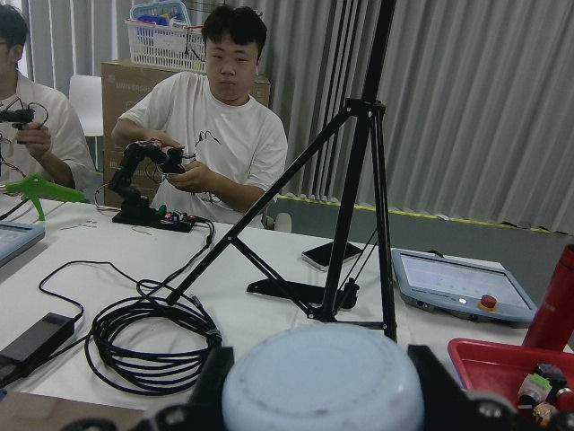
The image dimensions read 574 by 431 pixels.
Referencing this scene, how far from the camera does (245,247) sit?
71.8 cm

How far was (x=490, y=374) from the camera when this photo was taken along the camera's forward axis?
2.316 feet

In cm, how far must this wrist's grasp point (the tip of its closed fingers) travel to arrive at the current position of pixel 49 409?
43.3

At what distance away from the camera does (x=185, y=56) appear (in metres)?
2.374

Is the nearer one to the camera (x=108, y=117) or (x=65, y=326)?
(x=65, y=326)

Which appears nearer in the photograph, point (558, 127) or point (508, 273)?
point (508, 273)

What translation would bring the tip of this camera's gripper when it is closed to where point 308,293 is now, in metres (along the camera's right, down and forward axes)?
(0.026, 0.096, 0.667)

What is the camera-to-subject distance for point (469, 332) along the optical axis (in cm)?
81.6

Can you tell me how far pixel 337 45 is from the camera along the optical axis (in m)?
3.030

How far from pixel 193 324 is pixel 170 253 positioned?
0.270 meters

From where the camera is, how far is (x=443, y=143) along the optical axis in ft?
10.747

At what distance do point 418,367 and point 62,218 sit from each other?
107.9 cm

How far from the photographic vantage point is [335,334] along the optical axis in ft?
0.451

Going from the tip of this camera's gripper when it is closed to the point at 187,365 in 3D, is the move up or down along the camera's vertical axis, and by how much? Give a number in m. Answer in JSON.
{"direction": "down", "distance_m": 0.169}

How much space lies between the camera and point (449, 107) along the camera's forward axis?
3.169 metres

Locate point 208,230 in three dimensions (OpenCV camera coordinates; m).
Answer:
(-0.209, 0.039, 1.086)

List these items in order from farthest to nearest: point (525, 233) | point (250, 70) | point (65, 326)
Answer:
point (525, 233)
point (250, 70)
point (65, 326)

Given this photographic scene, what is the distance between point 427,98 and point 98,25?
2470 mm

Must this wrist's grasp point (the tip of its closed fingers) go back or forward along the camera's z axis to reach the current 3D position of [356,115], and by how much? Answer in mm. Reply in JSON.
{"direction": "forward", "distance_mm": 439}

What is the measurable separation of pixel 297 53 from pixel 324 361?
125.51 inches

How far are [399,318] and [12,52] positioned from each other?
143.5 cm

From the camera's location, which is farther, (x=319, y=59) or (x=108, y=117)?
(x=319, y=59)

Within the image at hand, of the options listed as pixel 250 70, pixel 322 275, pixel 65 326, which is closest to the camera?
pixel 65 326

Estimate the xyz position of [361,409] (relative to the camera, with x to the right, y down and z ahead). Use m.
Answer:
(0.018, 0.048, 0.104)

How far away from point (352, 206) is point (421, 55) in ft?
9.132

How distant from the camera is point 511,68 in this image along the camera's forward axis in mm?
3043

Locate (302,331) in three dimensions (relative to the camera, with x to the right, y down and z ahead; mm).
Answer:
(5, 39, 141)
